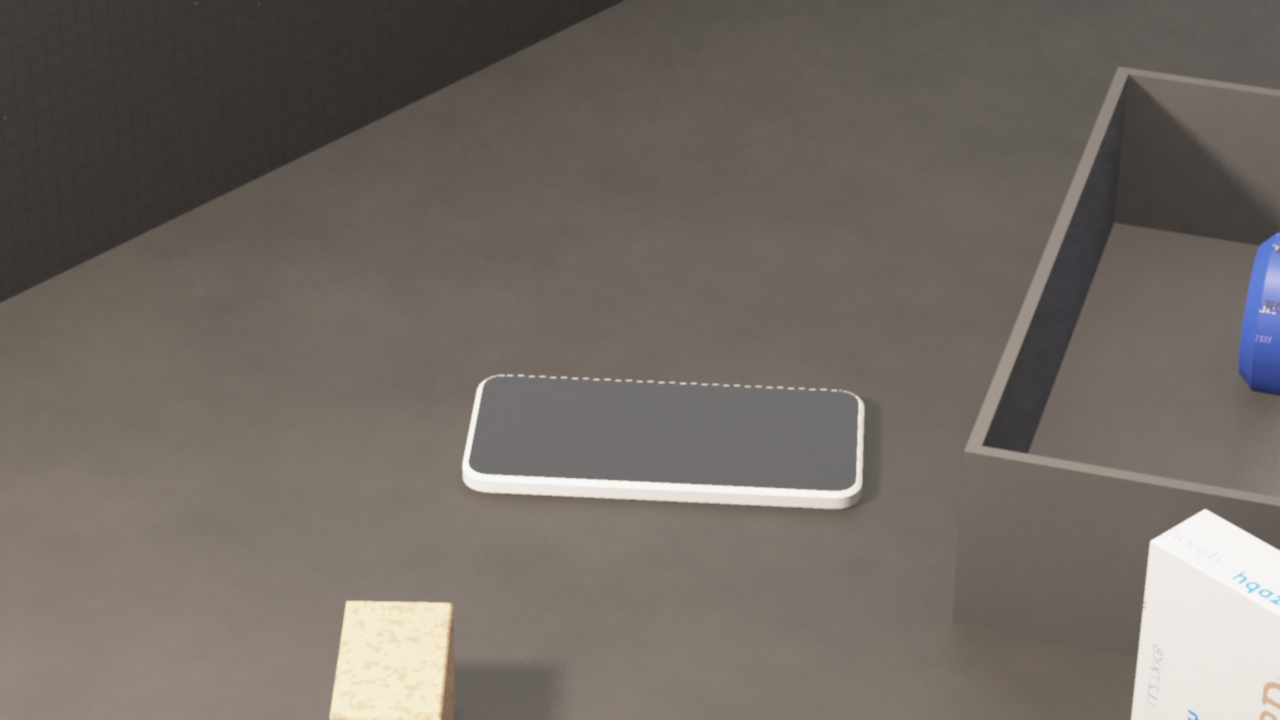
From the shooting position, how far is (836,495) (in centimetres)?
135.6

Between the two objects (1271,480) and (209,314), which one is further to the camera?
(209,314)

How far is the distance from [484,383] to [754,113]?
0.263 meters

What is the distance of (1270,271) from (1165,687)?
0.233 meters

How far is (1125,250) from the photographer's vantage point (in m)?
1.517

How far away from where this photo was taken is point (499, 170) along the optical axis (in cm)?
157.5

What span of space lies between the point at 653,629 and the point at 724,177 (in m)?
0.329

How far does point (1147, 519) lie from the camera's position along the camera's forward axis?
125.3 centimetres

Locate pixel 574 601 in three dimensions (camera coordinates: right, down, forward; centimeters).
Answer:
(-2.4, 8.8, 131.0)

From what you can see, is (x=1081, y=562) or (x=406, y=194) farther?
(x=406, y=194)

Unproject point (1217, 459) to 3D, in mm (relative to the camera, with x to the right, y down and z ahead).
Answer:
(223, 38, 1386)

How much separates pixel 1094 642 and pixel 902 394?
0.175 meters

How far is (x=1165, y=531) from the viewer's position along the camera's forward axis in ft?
4.114

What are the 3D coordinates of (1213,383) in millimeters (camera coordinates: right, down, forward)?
(228, 9, 1431)

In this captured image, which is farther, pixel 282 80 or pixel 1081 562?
pixel 282 80

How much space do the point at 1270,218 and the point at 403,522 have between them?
1.339 feet

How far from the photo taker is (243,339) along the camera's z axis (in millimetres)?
1457

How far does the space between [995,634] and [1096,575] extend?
0.047 meters

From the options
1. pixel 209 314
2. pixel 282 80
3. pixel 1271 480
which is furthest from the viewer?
pixel 282 80

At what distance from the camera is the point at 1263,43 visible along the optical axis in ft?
5.522

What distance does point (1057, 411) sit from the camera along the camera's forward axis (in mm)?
1413

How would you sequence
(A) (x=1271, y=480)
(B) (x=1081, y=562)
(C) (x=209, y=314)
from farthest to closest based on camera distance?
(C) (x=209, y=314) > (A) (x=1271, y=480) > (B) (x=1081, y=562)

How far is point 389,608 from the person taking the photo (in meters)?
1.230
